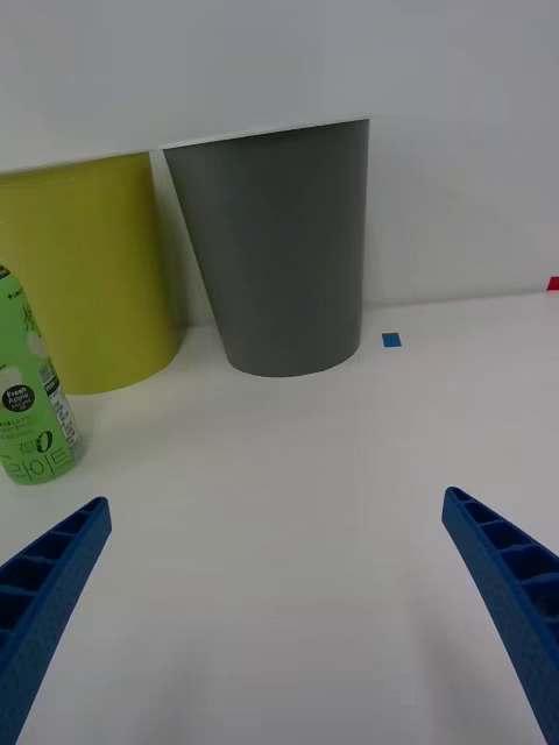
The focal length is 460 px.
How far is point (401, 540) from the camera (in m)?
0.276
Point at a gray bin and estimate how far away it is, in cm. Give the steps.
Location: (278, 245)
Endpoints: (266, 134), (300, 373)
Apparent span = √((300 - 266)² + (373 - 134)²) = 241 px
Actual span ≈ 22.3 cm
Distance = focal length · actual span / apparent span = 460 · 22.3 / 241 = 42.6 cm
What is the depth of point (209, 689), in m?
0.213
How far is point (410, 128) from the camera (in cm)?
50.7
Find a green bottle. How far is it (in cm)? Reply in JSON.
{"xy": [37, 431], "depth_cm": 34.8}
